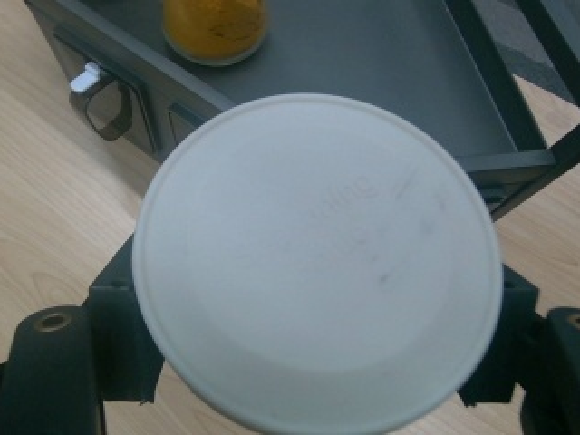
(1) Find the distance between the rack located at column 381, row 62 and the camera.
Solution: Approximately 10 in.
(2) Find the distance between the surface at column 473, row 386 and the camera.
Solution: Approximately 3 in.
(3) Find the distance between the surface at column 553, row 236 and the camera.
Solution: Approximately 14 in.
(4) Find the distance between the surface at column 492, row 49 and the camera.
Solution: Approximately 10 in.
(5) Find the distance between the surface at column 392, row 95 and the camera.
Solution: Approximately 10 in.
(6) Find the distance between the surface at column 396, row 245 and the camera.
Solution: Approximately 3 in.
